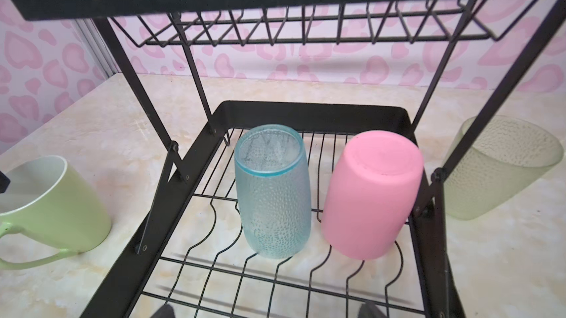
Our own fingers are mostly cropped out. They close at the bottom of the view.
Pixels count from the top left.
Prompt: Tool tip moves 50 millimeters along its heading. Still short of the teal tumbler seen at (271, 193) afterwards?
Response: Yep.

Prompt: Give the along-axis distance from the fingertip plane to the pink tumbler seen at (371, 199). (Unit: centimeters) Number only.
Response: 8.8

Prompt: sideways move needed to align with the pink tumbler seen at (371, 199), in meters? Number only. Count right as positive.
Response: 0.085

